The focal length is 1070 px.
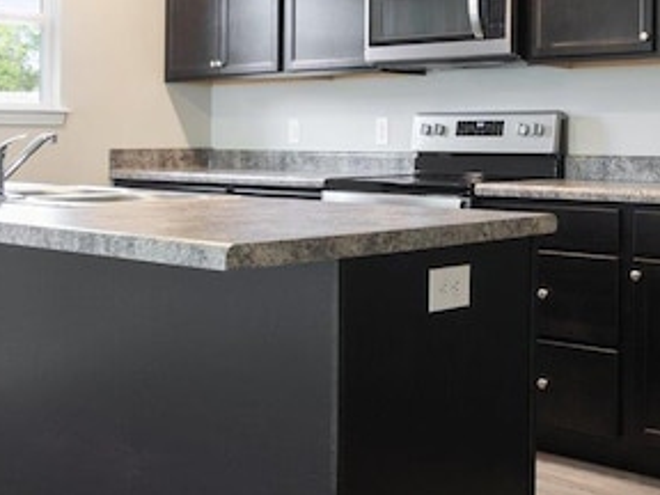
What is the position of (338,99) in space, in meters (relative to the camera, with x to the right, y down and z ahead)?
(0.04, -0.71, 5.09)

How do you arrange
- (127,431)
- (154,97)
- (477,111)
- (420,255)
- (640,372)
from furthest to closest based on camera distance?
(154,97) → (477,111) → (640,372) → (127,431) → (420,255)

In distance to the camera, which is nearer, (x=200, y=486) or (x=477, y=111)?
(x=200, y=486)

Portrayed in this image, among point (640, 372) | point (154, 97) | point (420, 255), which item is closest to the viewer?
point (420, 255)

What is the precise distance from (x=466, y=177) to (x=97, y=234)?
94.4 inches

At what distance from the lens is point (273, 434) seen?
6.14ft

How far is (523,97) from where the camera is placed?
169 inches

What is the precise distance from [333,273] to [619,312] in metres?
1.84

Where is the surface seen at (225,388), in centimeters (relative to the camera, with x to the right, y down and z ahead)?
(-18, 25, 196)

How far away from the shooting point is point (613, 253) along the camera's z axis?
131 inches

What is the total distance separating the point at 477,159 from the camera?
4.38 m

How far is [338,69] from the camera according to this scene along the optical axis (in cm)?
464

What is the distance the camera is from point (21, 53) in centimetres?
504

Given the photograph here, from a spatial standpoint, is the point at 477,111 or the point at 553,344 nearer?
the point at 553,344

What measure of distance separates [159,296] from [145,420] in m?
0.25

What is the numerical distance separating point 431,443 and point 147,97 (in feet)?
12.7

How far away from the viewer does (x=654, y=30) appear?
3.48 m

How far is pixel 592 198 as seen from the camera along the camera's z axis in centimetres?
336

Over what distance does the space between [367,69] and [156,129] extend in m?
1.43

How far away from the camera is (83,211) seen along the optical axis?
2.21 m

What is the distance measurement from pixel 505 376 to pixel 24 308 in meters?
1.10

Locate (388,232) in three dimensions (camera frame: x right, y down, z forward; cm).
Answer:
(10, -2, 174)

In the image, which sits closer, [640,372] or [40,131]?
[640,372]
